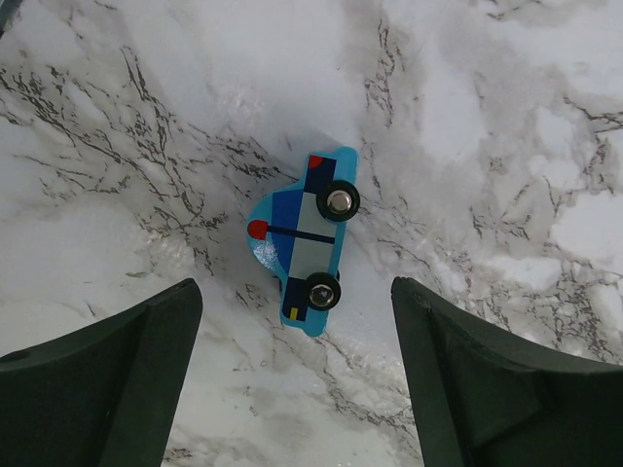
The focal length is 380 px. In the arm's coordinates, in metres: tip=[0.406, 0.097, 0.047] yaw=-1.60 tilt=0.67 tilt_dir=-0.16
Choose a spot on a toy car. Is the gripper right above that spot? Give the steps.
Toy car: pixel (297, 226)
Spot straight below the gripper: (294, 276)
Error right in the picture ~ 0.001 m
Error up in the picture ~ 0.022 m
Picture right, in the arm's axes = (cos(yaw), sin(yaw)) = (cos(-1.60), sin(-1.60)) = (-0.029, -1.000)
Picture up, in the arm's axes = (-sin(yaw), cos(yaw)) = (1.000, -0.029)
Move = error right * picture right + error up * picture up = 0.001 * (-0.029, -1.000) + 0.022 * (1.000, -0.029) = (0.022, -0.002) m
New position = tip + move = (0.406, 0.097) + (0.022, -0.002) = (0.428, 0.095) m
Length of the move = sqrt(0.022**2 + (-0.002)**2) = 0.022 m
Lined up (within 0.02 m)? 0.022 >= 0.02, so no
